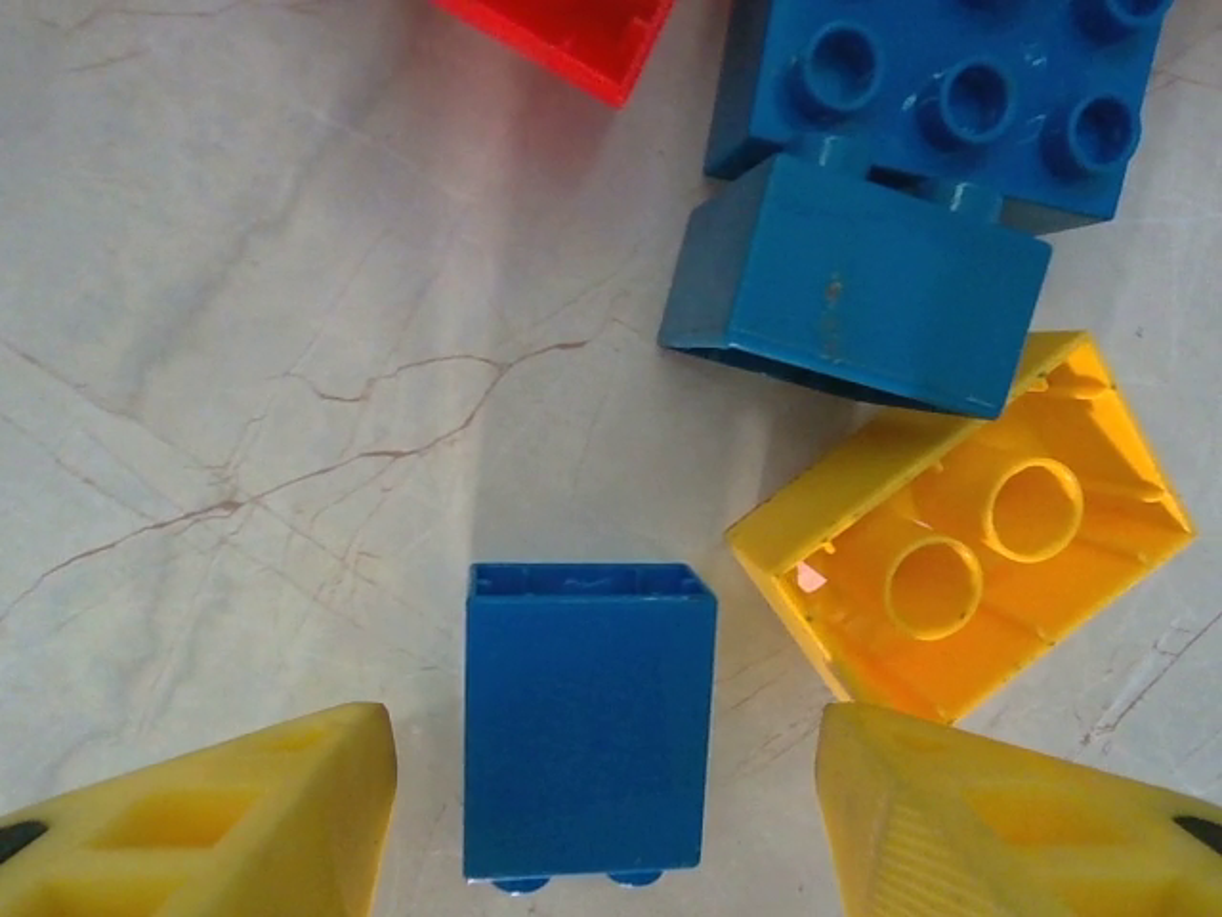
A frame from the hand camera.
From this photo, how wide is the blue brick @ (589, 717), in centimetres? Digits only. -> 3.1
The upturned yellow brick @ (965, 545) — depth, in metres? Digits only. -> 0.095
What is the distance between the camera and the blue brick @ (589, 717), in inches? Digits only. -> 3.7
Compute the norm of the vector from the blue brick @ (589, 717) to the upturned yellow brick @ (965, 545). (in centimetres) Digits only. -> 5.3
